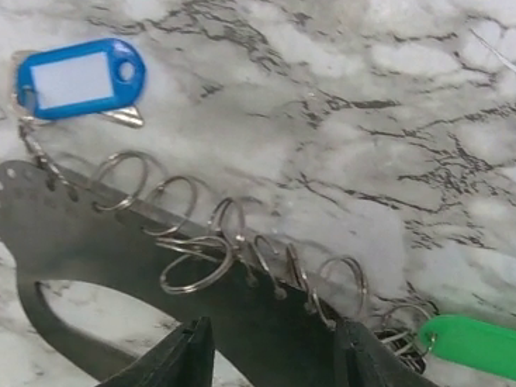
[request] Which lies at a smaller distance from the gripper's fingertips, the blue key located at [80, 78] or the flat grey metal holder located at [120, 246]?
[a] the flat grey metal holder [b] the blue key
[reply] [a] the flat grey metal holder
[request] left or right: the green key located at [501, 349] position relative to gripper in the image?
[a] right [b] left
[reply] [a] right
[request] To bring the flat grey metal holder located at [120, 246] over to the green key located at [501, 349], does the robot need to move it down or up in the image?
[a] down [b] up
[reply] [a] down
